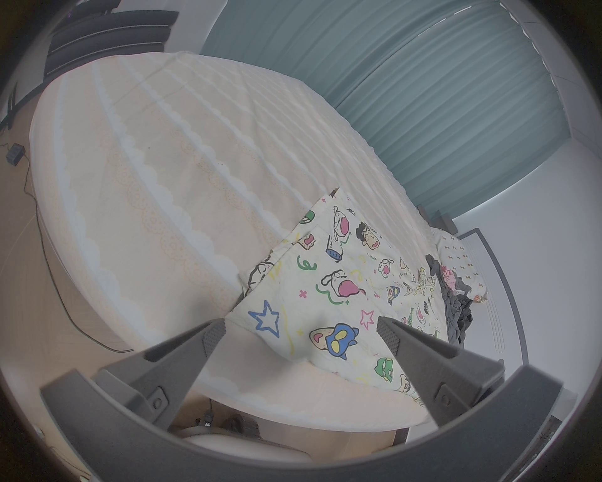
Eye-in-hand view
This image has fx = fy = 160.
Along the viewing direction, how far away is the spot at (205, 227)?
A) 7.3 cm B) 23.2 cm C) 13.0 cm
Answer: C
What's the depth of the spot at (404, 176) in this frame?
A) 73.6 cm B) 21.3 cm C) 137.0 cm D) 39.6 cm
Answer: C
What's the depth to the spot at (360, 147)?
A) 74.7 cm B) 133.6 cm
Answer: A
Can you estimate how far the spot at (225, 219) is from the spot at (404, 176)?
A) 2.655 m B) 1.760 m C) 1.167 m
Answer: B
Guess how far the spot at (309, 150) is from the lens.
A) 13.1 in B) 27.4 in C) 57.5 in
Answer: A
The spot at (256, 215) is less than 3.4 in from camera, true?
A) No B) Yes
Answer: A
